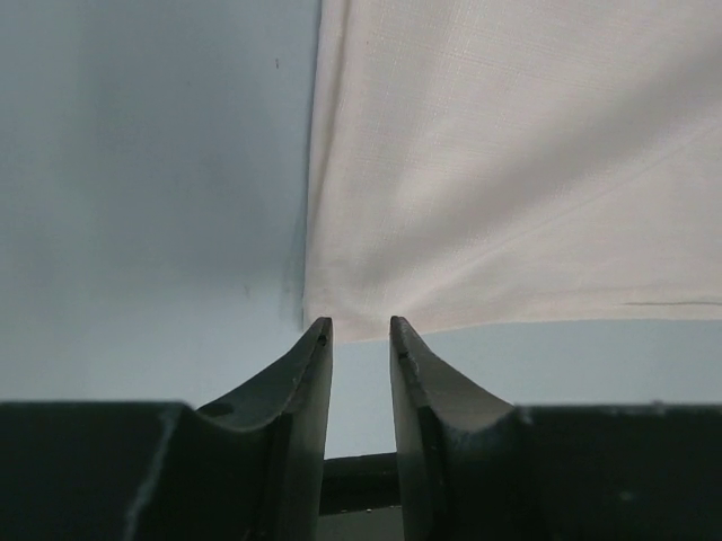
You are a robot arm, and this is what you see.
1. What's the z-distance of point (223, 298) from the camera? Round it.
0.17 m
2. What's the z-distance of point (457, 149) from the camera? Round it.
0.16 m
3. What's the z-distance of point (640, 326) from the camera? Round it.
0.25 m
4. What's the z-distance of point (296, 139) from the camera? Round it.
0.15 m
